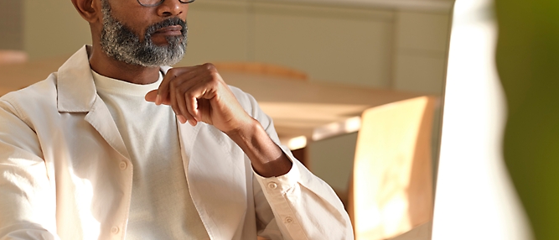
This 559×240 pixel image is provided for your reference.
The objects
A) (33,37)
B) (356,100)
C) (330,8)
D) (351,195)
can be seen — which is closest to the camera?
(351,195)

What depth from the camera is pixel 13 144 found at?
4.17 feet

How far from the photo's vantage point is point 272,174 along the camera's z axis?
1335 mm

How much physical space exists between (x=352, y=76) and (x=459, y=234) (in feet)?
11.8

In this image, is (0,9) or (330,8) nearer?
(330,8)

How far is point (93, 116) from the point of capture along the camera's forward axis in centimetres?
136

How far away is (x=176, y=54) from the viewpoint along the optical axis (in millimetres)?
1403

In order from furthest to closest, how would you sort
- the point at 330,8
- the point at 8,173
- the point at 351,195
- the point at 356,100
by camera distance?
the point at 330,8, the point at 356,100, the point at 351,195, the point at 8,173

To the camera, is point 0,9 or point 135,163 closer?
point 135,163

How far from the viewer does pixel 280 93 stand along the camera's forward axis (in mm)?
2744

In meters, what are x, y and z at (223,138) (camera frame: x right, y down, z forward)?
(-0.09, 0.03, 1.44)

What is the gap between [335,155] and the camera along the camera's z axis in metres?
3.86

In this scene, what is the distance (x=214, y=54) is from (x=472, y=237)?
4010mm

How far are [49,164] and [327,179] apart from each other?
107 inches

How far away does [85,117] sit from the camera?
135 centimetres

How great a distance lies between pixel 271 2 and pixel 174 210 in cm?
270

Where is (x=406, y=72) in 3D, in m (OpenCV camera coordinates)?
(0.54, -0.20, 3.74)

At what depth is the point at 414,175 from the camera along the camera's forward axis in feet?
7.80

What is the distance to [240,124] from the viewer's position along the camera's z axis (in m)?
1.29

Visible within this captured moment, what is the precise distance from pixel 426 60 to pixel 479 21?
352 centimetres

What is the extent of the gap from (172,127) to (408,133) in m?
0.98

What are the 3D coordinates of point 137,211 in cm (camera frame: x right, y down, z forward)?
(-22, 14, 138)

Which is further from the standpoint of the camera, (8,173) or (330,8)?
(330,8)
